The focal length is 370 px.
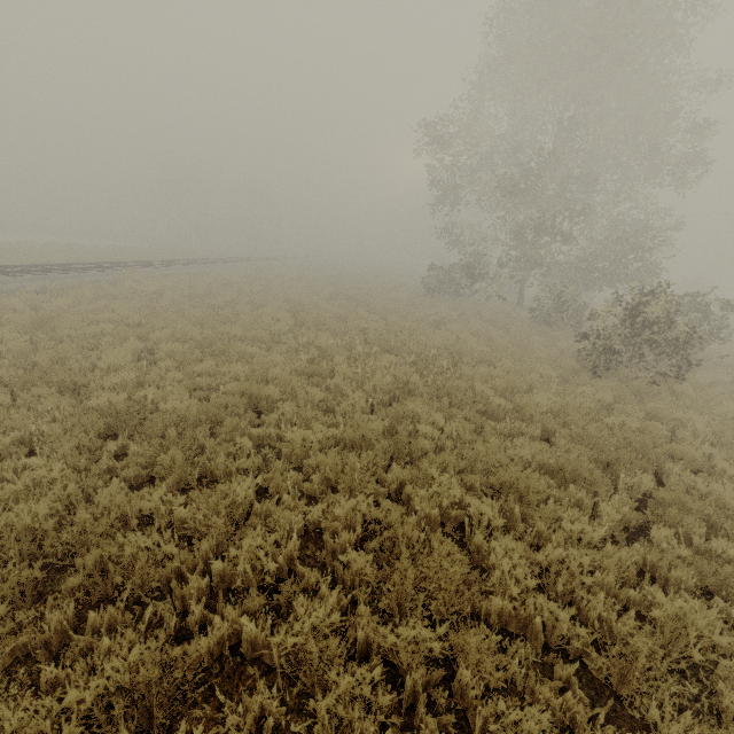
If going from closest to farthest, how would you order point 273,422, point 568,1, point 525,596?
point 525,596 < point 273,422 < point 568,1

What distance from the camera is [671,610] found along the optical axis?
3.55 metres

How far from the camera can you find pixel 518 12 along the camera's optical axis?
17.7 metres

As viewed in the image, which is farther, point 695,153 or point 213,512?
point 695,153

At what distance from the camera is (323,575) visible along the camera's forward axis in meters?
3.93

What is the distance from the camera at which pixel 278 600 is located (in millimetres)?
3838

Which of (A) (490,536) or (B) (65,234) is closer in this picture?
(A) (490,536)

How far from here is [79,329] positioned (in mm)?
10977

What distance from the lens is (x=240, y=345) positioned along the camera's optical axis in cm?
1033

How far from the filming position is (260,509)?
185 inches

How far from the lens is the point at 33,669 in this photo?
3.01 m

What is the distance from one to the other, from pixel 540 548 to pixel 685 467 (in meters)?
4.45

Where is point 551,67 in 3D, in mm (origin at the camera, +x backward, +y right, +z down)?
(-17875, 8965, -14607)

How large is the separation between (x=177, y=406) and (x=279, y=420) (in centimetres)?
188

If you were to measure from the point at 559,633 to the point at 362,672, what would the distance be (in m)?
2.08

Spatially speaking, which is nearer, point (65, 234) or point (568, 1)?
point (568, 1)

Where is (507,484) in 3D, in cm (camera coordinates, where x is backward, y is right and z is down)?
(-535, 205, 171)

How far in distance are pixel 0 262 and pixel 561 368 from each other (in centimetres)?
2915

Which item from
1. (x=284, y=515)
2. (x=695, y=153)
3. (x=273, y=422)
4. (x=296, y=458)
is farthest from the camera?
(x=695, y=153)

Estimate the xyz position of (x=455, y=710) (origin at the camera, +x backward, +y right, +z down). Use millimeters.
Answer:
(-3076, 745, 2879)

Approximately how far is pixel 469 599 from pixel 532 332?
16.2 metres

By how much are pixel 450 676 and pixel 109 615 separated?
3095mm
